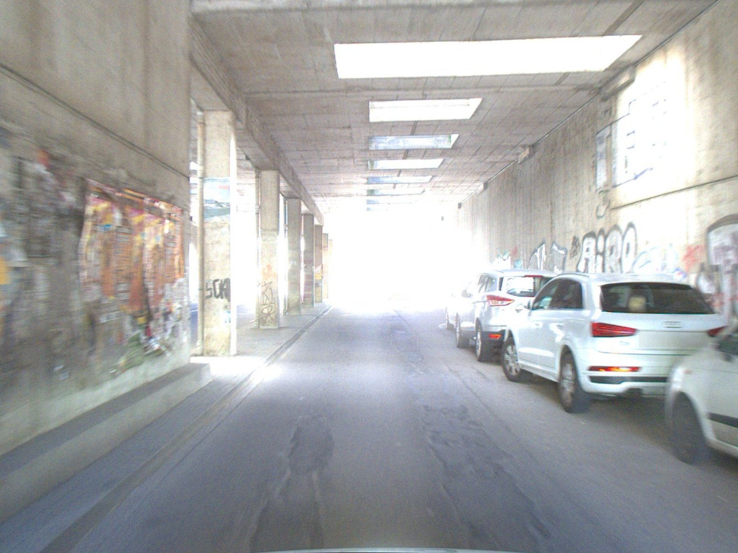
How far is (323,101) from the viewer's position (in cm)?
1514

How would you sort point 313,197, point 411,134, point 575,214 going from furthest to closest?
point 313,197 > point 411,134 > point 575,214

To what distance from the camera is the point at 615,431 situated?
303 inches

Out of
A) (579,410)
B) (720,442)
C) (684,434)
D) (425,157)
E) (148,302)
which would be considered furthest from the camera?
(425,157)

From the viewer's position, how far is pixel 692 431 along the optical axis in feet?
21.1

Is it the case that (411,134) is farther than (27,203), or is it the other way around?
(411,134)

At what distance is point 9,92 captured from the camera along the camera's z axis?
186 inches

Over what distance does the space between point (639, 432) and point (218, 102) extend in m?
8.36

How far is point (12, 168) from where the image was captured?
4748mm

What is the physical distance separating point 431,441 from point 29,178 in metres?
4.19

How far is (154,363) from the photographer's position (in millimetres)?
8111

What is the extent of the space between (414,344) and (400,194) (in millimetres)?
16154

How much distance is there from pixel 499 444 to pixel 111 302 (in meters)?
3.79

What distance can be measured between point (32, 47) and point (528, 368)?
7.71 m

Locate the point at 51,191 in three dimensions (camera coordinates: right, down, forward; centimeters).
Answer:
(-229, -58, 534)

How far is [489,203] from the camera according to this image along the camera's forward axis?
28.9 m

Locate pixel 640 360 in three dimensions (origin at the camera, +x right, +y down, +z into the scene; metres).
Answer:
(2.88, 0.85, 7.95)

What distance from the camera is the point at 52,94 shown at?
5.42 m

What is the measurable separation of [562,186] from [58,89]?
14460mm

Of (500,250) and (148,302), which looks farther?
(500,250)

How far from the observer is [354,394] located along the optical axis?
992cm

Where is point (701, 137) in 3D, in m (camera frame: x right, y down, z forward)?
(4.77, -1.91, 10.74)
